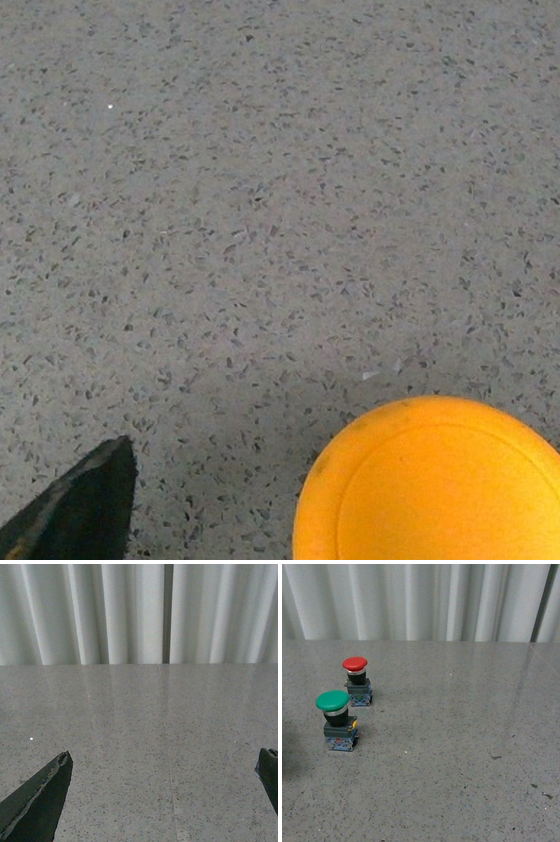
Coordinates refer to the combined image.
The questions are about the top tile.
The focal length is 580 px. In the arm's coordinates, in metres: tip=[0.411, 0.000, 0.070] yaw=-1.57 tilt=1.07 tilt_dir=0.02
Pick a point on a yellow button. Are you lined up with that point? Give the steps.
Yellow button: pixel (453, 530)
Going straight down, the gripper lands at: (342, 450)
Gap right in the image ~ 0.012 m
Gap up in the image ~ -0.018 m
Image right, in the arm's axes = (cos(yaw), sin(yaw)) = (cos(-1.57), sin(-1.57)) = (0.001, -1.000)
Image up, in the arm's axes = (-sin(yaw), cos(yaw)) = (1.000, 0.001)
Move = gap right * image right + gap up * image up = 0.012 * (0.001, -1.000) + (-0.018) * (1.000, 0.001) = (-0.018, -0.012) m
New position = tip + move = (0.411, 0.000) + (-0.018, -0.012) = (0.393, -0.012) m
Distance to move = sqrt((-0.018)**2 + (-0.012)**2) = 0.022 m
Lined up (within 0.02 m)? 0.022 >= 0.02, so no
